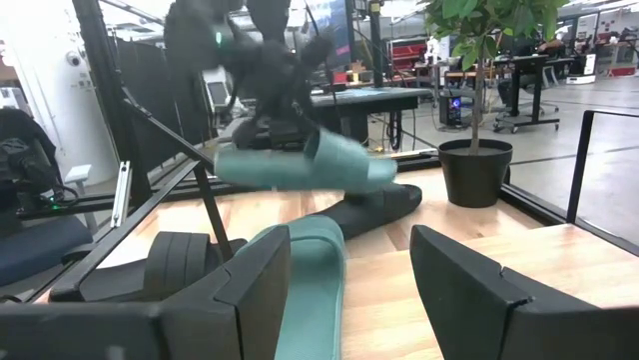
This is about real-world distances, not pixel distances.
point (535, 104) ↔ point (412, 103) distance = 4.1 meters
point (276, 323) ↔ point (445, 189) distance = 0.6 meters
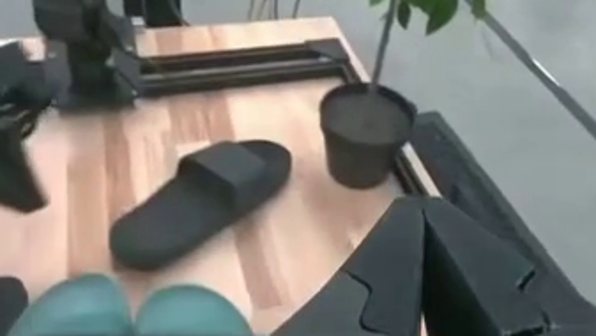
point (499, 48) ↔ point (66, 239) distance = 2.4 meters
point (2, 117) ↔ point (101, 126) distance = 0.3 meters
